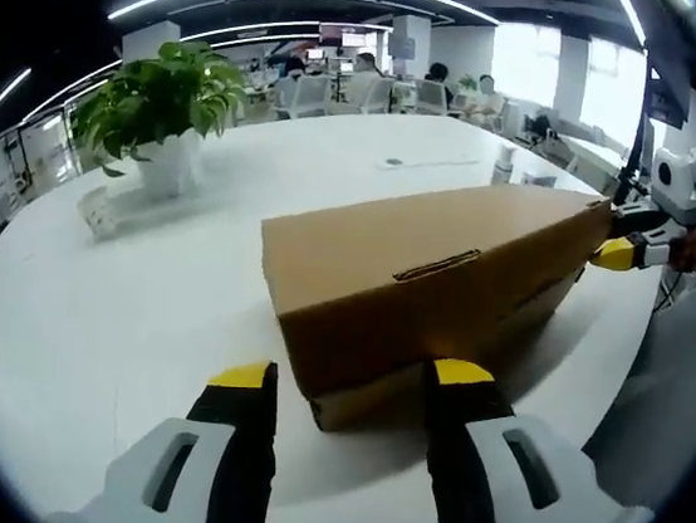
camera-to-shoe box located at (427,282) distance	97 mm
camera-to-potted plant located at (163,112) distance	313 mm
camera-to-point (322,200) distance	427 mm
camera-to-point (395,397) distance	185 mm
